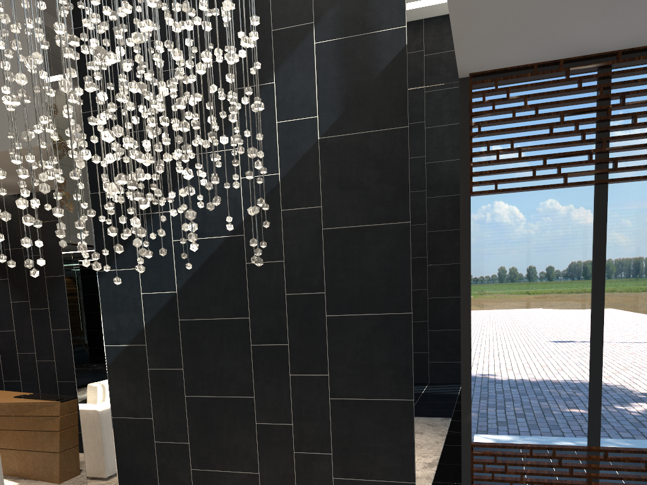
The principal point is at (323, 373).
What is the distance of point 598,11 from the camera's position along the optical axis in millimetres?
2400

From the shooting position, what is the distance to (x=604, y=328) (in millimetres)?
3121

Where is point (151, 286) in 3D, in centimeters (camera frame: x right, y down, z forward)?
(-124, -63, 395)

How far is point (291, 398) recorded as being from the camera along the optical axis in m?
3.76

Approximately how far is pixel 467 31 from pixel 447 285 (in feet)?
4.36

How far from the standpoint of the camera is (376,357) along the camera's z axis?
3.54 metres

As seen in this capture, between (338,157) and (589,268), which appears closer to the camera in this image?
(589,268)

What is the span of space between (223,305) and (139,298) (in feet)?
2.23

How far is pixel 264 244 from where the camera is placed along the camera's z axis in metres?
2.89

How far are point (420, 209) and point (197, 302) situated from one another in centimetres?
165

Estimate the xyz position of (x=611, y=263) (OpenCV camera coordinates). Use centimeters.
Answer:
(162, -62, 306)

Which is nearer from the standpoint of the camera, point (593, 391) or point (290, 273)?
point (593, 391)

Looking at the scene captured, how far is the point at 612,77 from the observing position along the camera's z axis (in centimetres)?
288

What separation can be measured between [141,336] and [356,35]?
2465 mm

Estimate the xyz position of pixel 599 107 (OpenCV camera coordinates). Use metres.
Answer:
(1.46, -1.41, 2.88)

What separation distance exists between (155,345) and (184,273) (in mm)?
579

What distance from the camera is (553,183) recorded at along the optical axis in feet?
10.1

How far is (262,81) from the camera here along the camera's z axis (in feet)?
11.4

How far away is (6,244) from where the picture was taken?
5859 millimetres

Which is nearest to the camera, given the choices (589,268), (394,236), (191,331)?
(589,268)

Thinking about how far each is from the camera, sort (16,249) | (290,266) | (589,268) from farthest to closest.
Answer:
(16,249) → (290,266) → (589,268)

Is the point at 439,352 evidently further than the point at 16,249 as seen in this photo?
No

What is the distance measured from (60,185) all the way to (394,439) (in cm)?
307
